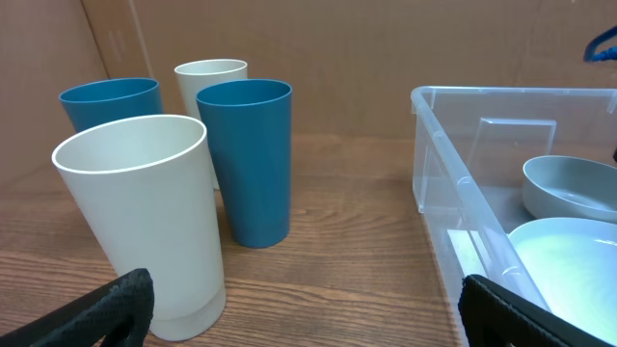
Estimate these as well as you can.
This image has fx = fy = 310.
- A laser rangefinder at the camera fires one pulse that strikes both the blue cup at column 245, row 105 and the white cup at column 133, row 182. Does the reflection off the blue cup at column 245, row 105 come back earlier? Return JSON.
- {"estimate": "no"}
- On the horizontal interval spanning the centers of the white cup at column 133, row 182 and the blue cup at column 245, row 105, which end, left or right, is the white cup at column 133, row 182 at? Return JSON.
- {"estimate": "left"}
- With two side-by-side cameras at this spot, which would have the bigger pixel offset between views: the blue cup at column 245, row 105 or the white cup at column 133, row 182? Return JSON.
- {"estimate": "the white cup"}
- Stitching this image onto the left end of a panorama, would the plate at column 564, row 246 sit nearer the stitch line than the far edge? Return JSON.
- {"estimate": "yes"}
